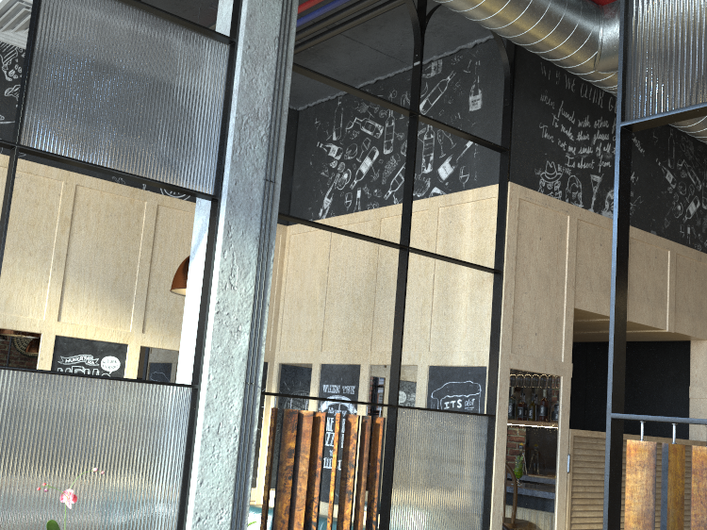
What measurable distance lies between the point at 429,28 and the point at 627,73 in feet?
7.84

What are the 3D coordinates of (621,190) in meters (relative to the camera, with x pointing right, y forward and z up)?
(0.61, 1.94, 0.17)

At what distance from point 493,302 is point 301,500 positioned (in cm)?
139

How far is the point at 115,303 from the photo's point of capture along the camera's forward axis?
4.50 m

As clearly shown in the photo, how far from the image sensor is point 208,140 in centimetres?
295

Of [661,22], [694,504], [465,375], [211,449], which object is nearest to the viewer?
[694,504]

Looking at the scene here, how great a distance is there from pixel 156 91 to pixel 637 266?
9.78 ft

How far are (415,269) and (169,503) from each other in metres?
2.05

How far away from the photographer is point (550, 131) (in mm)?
4276

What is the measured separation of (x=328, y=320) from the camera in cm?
485

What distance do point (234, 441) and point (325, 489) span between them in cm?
189

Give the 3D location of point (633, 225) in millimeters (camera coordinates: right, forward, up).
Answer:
(1550, 4716, 216)

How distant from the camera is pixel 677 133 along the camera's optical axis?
16.8 ft

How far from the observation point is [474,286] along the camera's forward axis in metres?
4.05

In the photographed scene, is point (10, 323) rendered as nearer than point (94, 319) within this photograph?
Yes

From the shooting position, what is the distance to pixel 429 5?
13.1ft

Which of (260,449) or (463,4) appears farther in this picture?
(260,449)

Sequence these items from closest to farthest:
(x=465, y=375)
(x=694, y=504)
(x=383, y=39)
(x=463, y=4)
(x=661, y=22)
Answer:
(x=694, y=504)
(x=661, y=22)
(x=463, y=4)
(x=465, y=375)
(x=383, y=39)

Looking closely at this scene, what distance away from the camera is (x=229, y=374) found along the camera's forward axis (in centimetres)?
285

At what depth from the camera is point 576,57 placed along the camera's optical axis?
138 inches

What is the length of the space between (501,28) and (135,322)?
2527mm

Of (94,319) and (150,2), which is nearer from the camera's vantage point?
(150,2)

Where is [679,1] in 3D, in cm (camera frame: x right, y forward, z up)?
(73, 192, 59)
